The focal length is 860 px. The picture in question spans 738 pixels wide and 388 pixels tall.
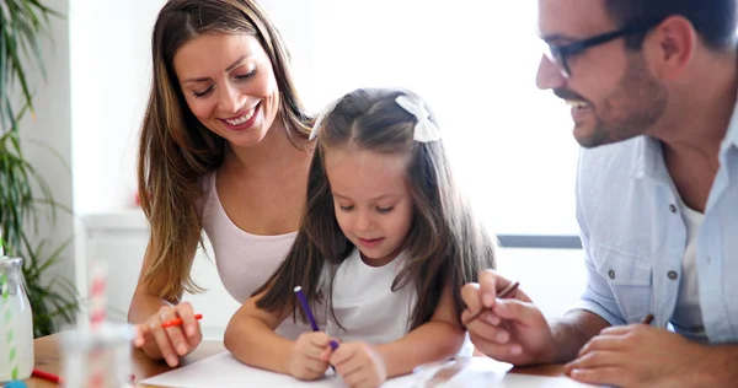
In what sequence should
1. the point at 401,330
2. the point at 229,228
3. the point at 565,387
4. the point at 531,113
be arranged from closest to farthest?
1. the point at 565,387
2. the point at 401,330
3. the point at 229,228
4. the point at 531,113

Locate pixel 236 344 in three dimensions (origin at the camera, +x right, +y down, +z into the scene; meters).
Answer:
(-0.21, 0.24, 1.37)

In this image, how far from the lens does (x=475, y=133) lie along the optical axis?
119 inches

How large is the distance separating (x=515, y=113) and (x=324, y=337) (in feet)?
6.21

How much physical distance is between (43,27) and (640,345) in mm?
2734

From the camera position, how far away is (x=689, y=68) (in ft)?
3.87

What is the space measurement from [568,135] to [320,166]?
1.59m

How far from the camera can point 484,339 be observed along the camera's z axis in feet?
4.10

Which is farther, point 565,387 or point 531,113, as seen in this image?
point 531,113

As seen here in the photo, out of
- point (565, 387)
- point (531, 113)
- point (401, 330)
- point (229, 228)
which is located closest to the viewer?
point (565, 387)

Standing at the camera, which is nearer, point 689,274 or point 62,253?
point 689,274

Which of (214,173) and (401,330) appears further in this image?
(214,173)

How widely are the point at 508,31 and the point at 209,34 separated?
5.33 ft

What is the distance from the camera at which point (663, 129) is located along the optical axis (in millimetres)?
1229

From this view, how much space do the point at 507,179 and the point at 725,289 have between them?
71.1 inches

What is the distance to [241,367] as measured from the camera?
4.29 ft

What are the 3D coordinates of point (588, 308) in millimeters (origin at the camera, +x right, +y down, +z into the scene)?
(362, 190, 1414)

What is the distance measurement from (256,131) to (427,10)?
162 cm

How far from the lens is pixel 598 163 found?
1441mm

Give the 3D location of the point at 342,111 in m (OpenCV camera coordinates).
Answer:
(-0.05, -0.14, 1.46)

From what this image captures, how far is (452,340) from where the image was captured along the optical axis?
4.34 feet

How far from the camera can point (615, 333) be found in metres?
1.17

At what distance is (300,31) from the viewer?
318 centimetres
